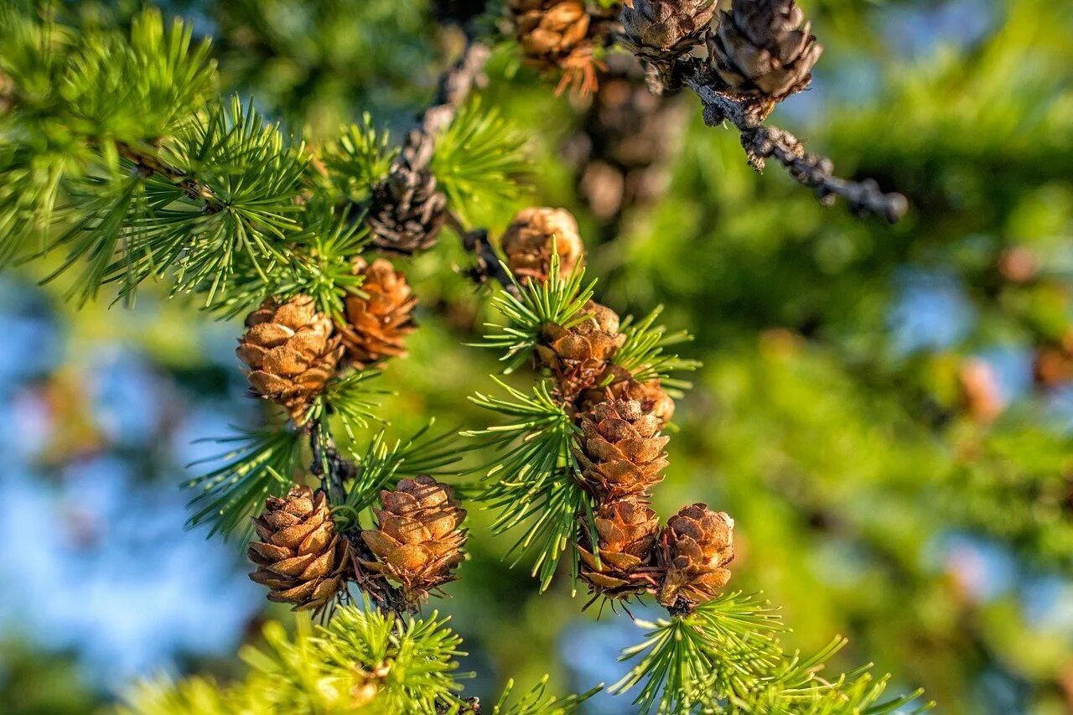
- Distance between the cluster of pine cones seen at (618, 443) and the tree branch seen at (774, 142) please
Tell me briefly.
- Close to 5.7 cm.
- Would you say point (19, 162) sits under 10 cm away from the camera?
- No
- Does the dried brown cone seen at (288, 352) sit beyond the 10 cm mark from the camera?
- Yes
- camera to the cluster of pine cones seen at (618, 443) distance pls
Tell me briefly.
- 19.4 cm, roughly.
